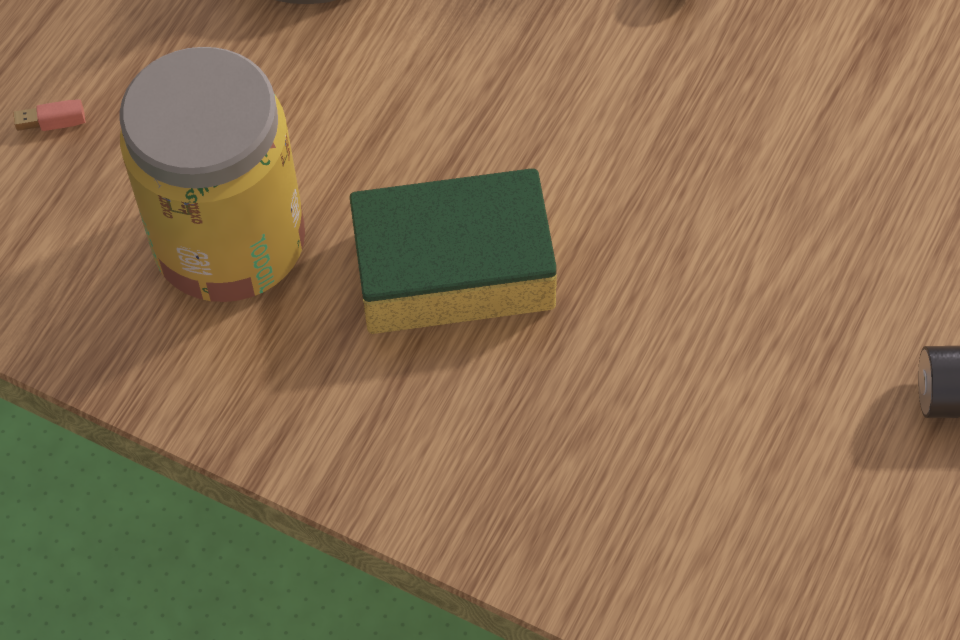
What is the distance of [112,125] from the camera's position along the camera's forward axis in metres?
1.03

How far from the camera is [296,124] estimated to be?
3.363 ft

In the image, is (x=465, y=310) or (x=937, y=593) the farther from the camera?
(x=465, y=310)

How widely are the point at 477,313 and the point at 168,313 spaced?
149mm

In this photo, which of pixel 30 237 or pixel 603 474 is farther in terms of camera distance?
pixel 30 237

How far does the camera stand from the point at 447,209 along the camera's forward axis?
0.95 meters

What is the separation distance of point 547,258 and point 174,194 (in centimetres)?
17.4

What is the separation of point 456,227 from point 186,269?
12.8 cm

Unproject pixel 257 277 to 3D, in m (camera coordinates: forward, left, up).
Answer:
(0.956, 0.105, 0.020)

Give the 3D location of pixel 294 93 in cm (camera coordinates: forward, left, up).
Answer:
(103.5, 9.5, 11.6)

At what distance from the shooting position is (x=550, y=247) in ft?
3.09

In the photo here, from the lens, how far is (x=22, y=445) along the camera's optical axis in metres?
1.88

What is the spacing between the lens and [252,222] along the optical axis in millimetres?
918

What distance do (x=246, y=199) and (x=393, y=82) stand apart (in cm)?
16.3

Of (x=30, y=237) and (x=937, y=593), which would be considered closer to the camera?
(x=937, y=593)

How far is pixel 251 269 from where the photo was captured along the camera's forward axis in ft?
3.11

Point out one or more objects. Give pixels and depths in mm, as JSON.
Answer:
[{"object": "plug", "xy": [51, 116], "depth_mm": 1016}, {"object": "jar", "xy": [212, 173], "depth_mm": 879}]

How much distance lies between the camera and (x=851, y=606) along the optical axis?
890 mm
